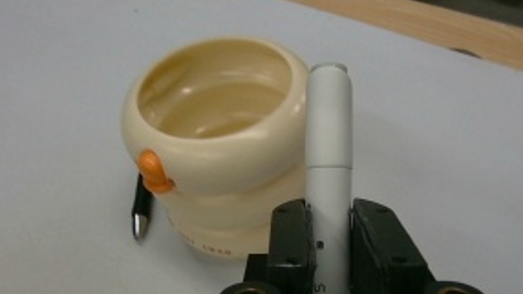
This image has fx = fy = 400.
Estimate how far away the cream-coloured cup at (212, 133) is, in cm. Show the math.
True span ≈ 12.1 cm
Edges: (209, 252), (216, 38)
Apparent span = √((216 − 209)² + (252 − 38)²) = 214 px
Depth = focal length × true span ÷ apparent span = 400 × 12.1 ÷ 214 = 22.6 cm
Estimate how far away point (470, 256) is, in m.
0.240
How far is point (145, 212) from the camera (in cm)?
26.9
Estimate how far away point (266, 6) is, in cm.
42.2
